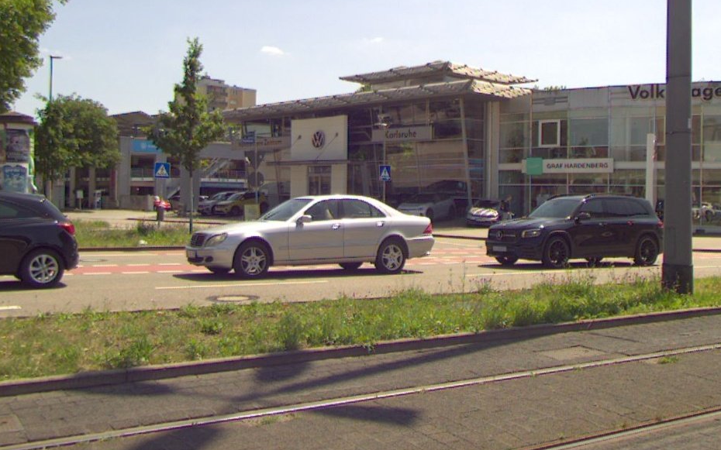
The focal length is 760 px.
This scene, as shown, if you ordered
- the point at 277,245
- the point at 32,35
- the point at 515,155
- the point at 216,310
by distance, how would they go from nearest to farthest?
the point at 216,310, the point at 277,245, the point at 32,35, the point at 515,155

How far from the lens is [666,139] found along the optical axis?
1084 centimetres

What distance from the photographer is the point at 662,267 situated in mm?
10890

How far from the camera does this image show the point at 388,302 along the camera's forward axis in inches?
357

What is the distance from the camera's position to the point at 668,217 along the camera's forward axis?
1089cm

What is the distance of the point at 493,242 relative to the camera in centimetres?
1769

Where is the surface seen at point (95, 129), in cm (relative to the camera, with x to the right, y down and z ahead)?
(-2587, -895, 7324)

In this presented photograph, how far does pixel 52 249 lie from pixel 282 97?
38.7 m

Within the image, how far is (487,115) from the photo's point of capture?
44.8 meters

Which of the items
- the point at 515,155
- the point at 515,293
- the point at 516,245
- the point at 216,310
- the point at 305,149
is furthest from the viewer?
the point at 305,149

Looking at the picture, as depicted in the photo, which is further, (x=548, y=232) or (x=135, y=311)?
(x=548, y=232)

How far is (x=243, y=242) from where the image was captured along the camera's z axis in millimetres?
13533

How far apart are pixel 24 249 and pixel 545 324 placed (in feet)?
25.5

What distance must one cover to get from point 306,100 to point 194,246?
3642 cm

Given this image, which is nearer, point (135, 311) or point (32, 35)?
point (135, 311)

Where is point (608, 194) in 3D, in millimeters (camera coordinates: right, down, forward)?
(14774, -1821, 46207)

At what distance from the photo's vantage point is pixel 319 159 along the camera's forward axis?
5016cm

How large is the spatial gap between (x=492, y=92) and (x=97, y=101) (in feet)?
161

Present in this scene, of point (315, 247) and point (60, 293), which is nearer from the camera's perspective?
point (60, 293)

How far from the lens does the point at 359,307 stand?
8.62 meters

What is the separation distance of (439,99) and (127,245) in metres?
30.4

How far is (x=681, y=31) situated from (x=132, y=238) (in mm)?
15875

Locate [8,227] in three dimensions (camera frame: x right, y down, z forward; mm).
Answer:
(-5280, 34, 11260)
